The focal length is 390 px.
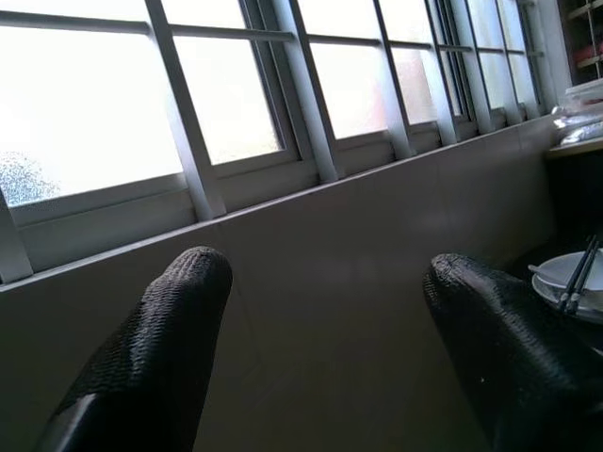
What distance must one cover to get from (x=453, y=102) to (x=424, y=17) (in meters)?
0.210

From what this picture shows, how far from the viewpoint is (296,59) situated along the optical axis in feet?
1.633

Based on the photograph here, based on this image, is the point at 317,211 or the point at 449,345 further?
the point at 317,211

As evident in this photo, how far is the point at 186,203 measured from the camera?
15.09 inches

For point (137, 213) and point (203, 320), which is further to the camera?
point (137, 213)

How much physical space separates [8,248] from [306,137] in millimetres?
349

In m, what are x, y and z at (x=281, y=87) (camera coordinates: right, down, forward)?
(-0.030, -0.181, 0.496)

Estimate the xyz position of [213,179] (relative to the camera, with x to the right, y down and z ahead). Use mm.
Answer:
(-89, -46, 375)

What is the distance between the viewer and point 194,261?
90mm

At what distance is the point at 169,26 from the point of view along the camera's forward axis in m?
0.364

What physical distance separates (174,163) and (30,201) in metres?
0.128

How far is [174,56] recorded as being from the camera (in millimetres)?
361

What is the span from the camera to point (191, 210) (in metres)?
0.386

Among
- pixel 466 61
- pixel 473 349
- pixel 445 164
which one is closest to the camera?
pixel 473 349

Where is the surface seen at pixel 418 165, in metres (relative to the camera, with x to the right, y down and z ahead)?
(0.163, -0.087, 0.542)

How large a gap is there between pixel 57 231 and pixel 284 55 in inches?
13.63

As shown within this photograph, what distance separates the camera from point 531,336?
6.3cm

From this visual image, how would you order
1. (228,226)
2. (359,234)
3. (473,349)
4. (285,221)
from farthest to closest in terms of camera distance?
(359,234) > (285,221) > (228,226) > (473,349)

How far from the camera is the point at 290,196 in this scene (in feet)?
1.332

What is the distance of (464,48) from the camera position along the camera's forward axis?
87.1 cm

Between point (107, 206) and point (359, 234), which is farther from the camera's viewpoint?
point (359, 234)

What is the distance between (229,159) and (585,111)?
954 mm

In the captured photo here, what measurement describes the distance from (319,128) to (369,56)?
0.220 meters
